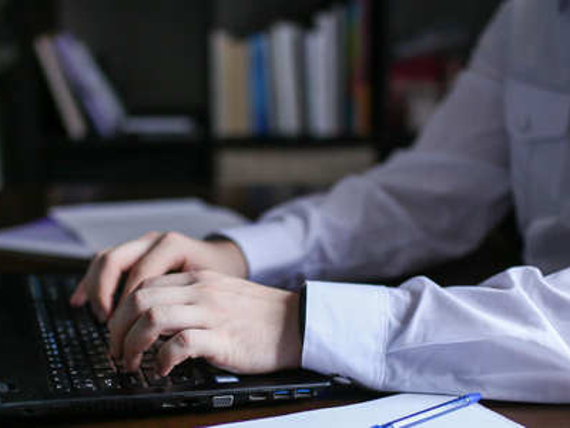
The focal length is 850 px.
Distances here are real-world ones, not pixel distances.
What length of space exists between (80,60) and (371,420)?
1.97 metres

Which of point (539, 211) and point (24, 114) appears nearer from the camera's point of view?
point (539, 211)

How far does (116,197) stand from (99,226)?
0.25 metres

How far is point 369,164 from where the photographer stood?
8.48 ft

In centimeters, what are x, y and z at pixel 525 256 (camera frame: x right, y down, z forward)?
(28, 5, 100)

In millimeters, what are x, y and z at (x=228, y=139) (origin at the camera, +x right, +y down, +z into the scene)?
(-167, -222, 2523)

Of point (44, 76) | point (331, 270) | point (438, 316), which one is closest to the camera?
point (438, 316)

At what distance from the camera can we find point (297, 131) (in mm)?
2531

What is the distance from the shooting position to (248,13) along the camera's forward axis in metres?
2.67

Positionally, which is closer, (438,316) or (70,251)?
(438,316)

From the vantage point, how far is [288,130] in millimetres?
2521

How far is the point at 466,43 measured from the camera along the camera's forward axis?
2.63 meters

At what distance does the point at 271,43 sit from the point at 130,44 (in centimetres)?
53

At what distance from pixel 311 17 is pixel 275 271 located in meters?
1.85

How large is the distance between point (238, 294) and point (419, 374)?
0.15 m

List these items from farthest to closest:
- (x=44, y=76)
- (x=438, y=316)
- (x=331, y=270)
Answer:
(x=44, y=76)
(x=331, y=270)
(x=438, y=316)

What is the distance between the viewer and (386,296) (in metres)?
0.66

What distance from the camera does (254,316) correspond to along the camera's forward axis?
64cm

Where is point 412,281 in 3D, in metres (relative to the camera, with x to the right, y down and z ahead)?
(0.10, 0.05, 0.68)

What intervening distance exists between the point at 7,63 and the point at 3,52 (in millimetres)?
74

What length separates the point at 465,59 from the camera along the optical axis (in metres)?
2.62

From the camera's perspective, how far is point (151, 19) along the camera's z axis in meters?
2.67

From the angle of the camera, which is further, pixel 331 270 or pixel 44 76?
pixel 44 76
